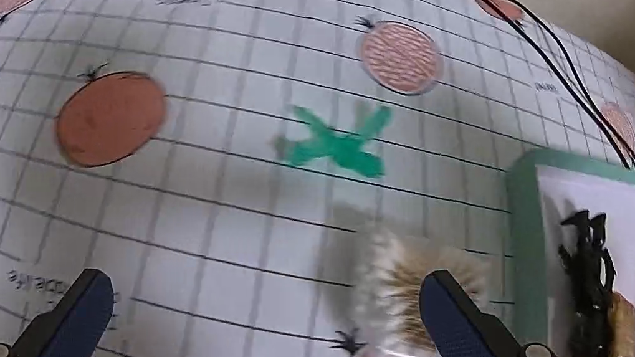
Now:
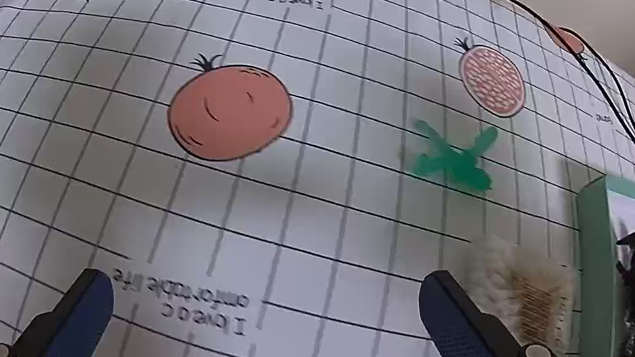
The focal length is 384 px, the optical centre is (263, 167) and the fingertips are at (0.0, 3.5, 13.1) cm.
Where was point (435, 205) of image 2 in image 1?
[315, 195]
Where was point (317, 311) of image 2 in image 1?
[185, 308]
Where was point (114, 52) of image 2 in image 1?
[17, 72]
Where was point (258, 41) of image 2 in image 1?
[142, 46]
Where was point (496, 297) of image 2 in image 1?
[380, 294]
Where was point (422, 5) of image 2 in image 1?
out of view
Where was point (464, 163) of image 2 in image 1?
[348, 148]
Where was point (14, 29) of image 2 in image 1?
out of view
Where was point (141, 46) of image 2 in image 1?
[39, 64]
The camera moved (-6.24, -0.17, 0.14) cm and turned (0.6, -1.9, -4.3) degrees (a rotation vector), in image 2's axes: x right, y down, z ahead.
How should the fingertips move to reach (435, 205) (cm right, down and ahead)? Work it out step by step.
In image 1: (315, 195)
Lens distortion: too large to triangulate
Depth ≈ 19.9 cm
Right of the camera ≈ 9.6 cm
Down from the camera ≈ 2.1 cm
From the fingertips = (right, down, depth) − fingertips = (9.6, 2.1, 19.9) − (0.0, 3.5, 13.1) = (9.6, -1.4, 6.8) cm
Between the fingers? no
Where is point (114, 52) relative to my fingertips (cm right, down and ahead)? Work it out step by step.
In image 1: (17, 72)
Lens distortion: too large to triangulate
Depth ≈ 22.3 cm
Right of the camera ≈ -9.4 cm
Down from the camera ≈ -7.3 cm
From the fingertips = (right, down, depth) − fingertips = (-9.4, -7.3, 22.3) − (0.0, 3.5, 13.1) = (-9.4, -10.8, 9.2) cm
Between the fingers? no
